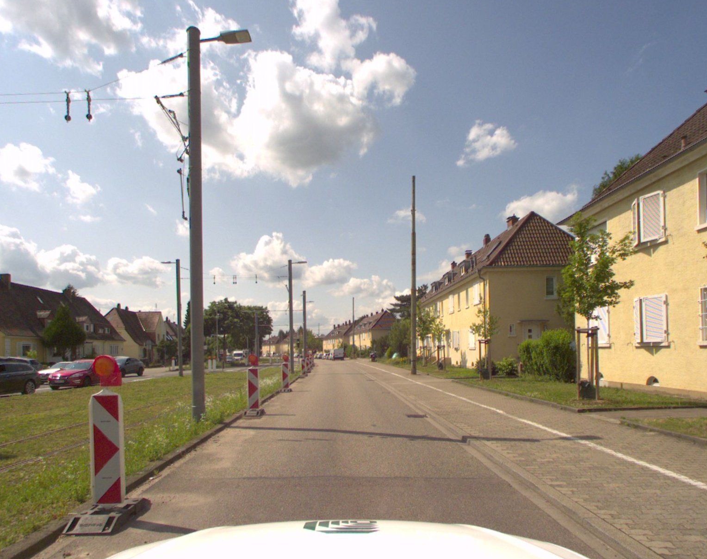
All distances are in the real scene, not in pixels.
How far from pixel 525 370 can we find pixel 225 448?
64.1ft

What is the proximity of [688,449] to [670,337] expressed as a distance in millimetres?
8131

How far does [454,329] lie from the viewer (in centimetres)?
3601

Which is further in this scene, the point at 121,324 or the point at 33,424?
the point at 121,324

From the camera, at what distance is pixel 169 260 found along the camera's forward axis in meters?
33.5

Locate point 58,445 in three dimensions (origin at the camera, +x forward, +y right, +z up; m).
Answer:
(7.64, -5.42, -2.99)

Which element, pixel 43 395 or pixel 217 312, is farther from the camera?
pixel 217 312

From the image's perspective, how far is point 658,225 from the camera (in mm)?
13533

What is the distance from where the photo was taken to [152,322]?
77.3m

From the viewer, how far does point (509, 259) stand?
28.5 meters

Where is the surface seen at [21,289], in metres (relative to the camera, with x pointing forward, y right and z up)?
(48.28, -36.63, -1.10)

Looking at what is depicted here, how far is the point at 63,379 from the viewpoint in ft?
69.5

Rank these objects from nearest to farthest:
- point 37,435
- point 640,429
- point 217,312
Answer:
point 640,429 < point 37,435 < point 217,312

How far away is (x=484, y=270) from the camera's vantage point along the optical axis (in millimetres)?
28538

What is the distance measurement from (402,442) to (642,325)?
10.2 metres

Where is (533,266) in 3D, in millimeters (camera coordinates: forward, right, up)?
(28150, 10847, 601)

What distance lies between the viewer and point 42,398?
15.6 meters

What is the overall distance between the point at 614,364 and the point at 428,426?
9.75m

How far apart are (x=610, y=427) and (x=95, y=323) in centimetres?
6191

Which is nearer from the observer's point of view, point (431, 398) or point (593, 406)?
point (593, 406)

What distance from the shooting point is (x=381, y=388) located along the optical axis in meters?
17.5

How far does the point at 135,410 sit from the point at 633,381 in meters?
15.4

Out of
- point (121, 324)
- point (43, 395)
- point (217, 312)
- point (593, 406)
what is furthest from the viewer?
point (121, 324)
